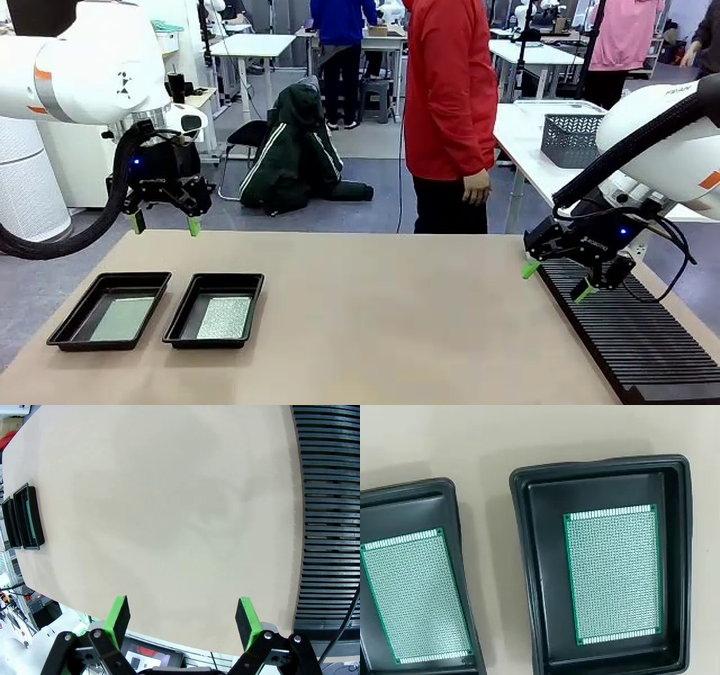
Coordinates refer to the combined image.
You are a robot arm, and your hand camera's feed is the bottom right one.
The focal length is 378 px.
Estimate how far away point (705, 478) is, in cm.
29.9
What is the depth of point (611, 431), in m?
0.29
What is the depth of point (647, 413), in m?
0.28
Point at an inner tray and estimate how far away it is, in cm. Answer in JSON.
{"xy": [675, 487], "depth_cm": 27.7}
